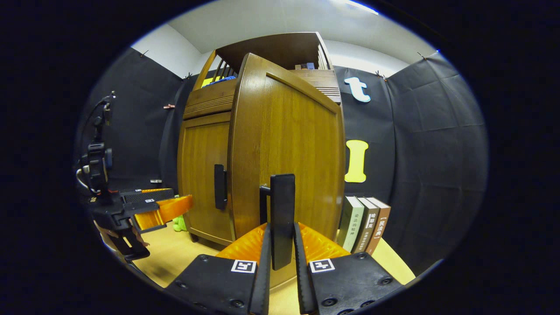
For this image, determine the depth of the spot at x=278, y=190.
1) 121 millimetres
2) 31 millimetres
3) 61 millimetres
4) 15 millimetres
1)
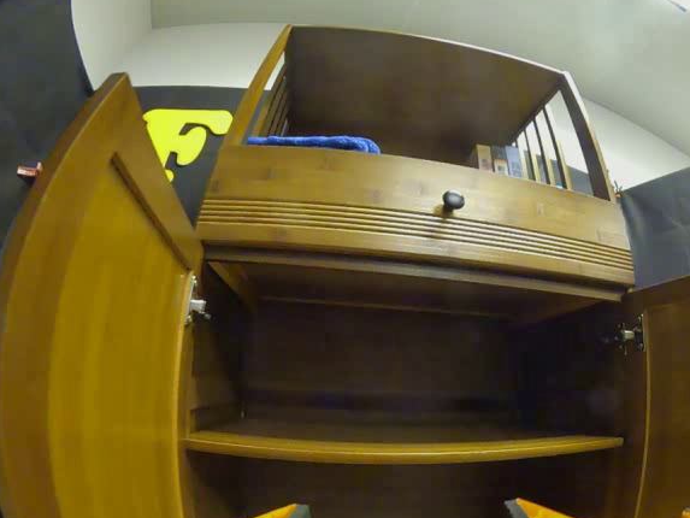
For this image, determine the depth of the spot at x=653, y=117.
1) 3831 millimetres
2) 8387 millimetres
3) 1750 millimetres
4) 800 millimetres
3)
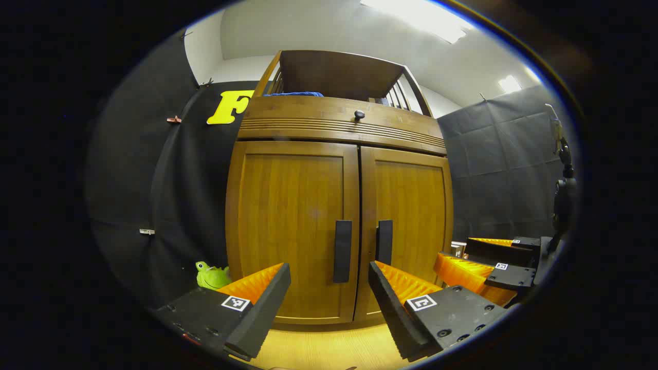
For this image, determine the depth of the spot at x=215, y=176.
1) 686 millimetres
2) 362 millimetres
1)
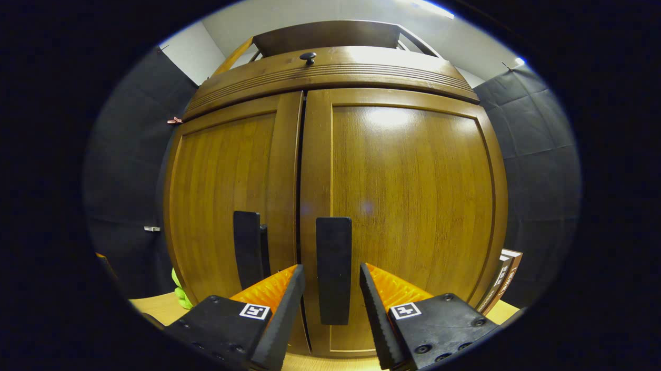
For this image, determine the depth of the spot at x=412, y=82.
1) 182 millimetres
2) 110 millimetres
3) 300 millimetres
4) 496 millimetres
1)
